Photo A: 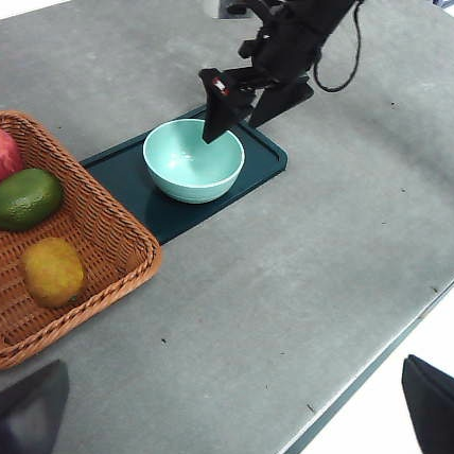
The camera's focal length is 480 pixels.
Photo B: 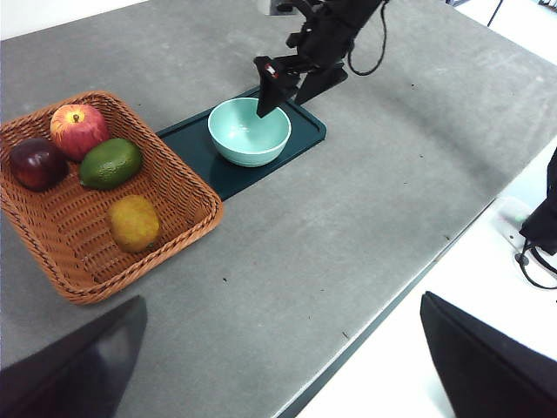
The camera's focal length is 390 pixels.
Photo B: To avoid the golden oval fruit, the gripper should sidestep right.
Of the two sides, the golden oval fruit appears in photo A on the left.
